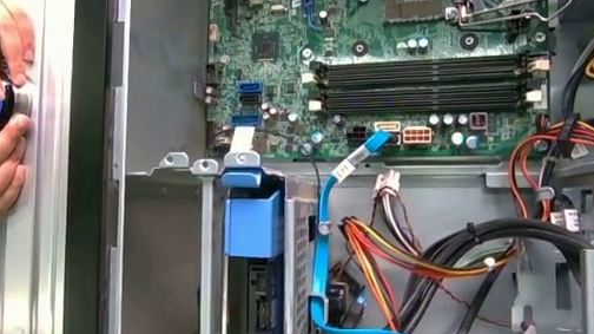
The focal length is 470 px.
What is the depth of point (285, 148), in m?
0.355
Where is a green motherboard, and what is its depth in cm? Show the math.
Location: (340, 44)
Edge pixels: (210, 23), (543, 23)
Size in pixels = 543 - 210 = 333 px
Physical size: about 24.3 cm
Distance = focal length * physical size / size in pixels = 470 * 24.3 / 333 = 34.3 cm
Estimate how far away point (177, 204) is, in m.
0.331
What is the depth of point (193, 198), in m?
0.361
